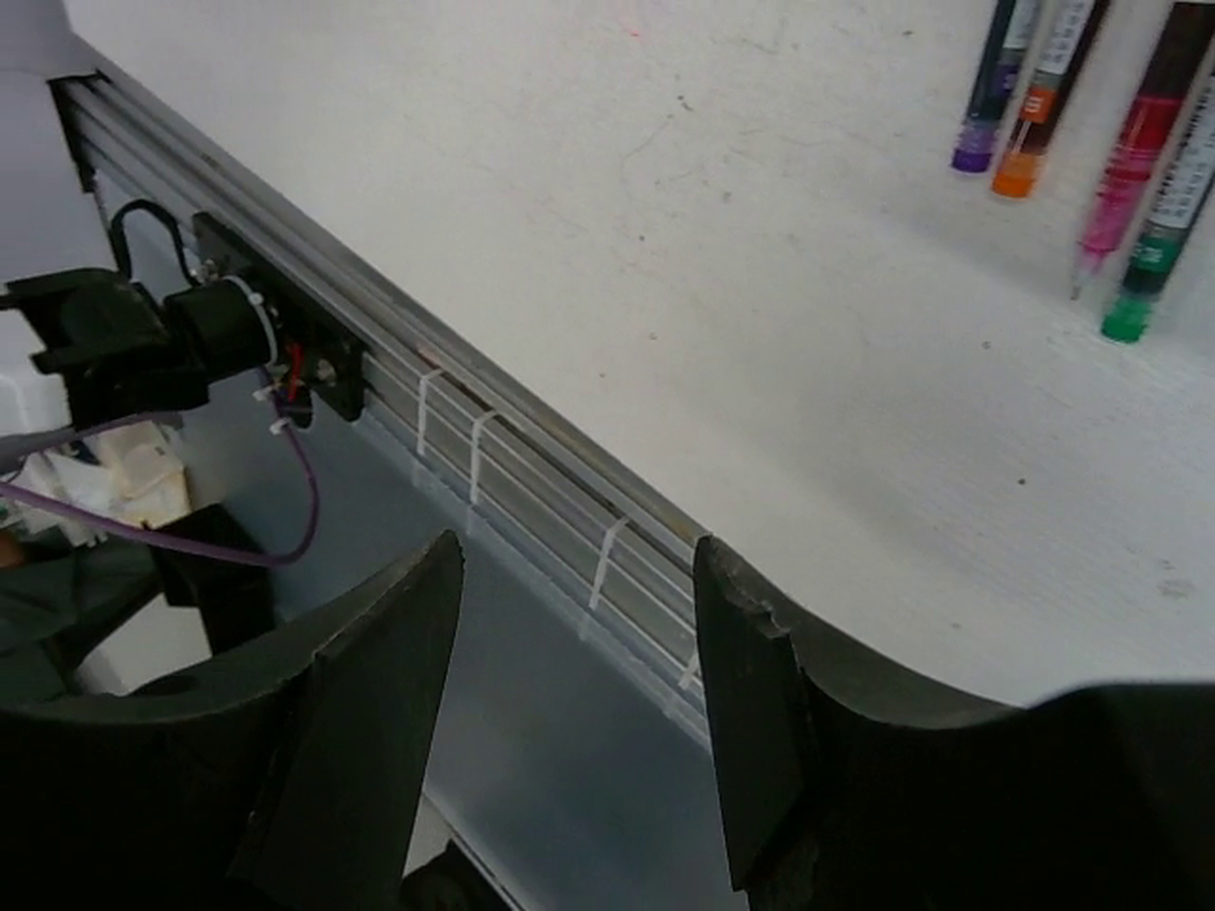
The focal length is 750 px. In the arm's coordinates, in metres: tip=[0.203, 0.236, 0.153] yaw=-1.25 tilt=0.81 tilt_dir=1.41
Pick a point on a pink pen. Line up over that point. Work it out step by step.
Pink pen: pixel (1136, 162)
Going straight down, the gripper lands at: (885, 355)
Offset right in the image ≈ 0.051 m
Offset up in the image ≈ 0.064 m
Image right, in the arm's axes = (cos(yaw), sin(yaw)) = (cos(-1.25), sin(-1.25)) = (0.315, -0.949)
Image up, in the arm's axes = (-sin(yaw), cos(yaw)) = (0.949, 0.315)
Move = offset right * image right + offset up * image up = 0.051 * (0.315, -0.949) + 0.064 * (0.949, 0.315) = (0.077, -0.028) m
Goal = tip + move = (0.203, 0.236) + (0.077, -0.028) = (0.280, 0.208) m
Length of the move = sqrt(0.077^2 + (-0.028)^2) = 0.082 m
Lined up to begin with (within 0.02 m)? 0.082 >= 0.02, so no
